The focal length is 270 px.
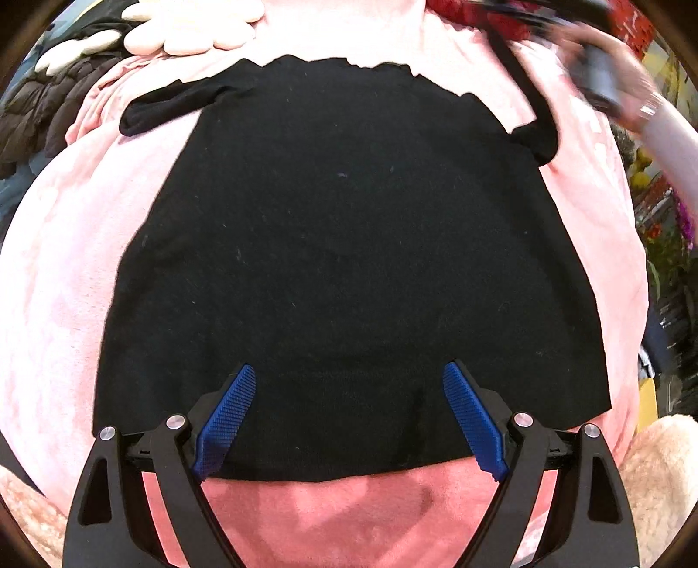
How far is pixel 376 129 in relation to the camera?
21.0cm

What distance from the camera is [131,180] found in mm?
170

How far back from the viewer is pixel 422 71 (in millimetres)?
458

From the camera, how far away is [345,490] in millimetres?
112

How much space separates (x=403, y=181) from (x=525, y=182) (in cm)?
16.6

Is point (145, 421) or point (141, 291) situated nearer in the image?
point (145, 421)

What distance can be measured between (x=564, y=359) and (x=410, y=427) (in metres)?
0.140

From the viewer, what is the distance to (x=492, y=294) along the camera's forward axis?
159 millimetres

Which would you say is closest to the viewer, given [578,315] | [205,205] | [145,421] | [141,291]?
[145,421]

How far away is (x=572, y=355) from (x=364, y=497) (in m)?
0.186

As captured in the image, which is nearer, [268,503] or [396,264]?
[268,503]

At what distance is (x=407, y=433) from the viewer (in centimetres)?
12.2

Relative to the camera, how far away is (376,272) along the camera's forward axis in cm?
14.9

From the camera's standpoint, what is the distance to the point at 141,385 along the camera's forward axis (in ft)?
0.339

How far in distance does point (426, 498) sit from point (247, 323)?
0.137 m

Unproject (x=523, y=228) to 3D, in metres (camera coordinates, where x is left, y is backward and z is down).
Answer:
(-0.151, -0.196, -0.057)

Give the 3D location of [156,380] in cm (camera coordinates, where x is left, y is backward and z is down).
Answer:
(9.9, -10.7, 4.4)
